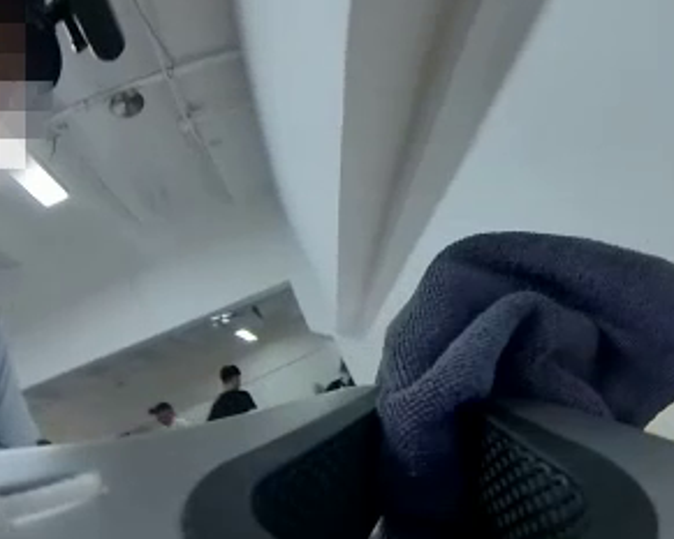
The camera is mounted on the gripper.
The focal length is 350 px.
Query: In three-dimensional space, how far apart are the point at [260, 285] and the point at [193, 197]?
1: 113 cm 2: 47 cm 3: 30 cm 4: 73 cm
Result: 1
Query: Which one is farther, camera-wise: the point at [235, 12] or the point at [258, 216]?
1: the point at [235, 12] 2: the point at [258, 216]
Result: 2
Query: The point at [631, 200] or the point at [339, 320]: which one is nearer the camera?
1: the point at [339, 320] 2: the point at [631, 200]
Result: 2
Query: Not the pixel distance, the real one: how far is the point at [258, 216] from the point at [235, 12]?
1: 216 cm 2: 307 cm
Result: 1
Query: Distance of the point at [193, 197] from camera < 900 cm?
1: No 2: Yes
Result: 2
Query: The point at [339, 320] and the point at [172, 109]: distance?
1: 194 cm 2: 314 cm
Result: 1
